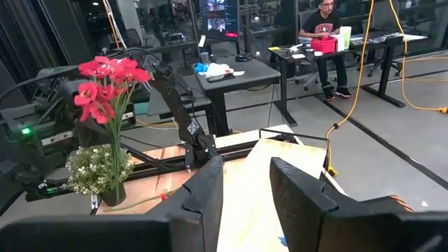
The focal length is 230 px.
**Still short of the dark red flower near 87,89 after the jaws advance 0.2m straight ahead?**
yes

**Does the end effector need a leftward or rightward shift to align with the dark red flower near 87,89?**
left

